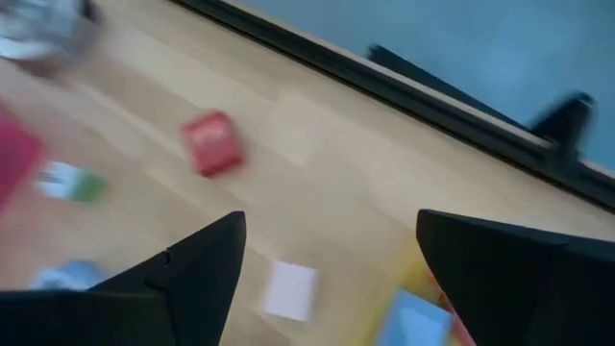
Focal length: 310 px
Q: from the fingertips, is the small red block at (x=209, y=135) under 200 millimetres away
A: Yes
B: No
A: B
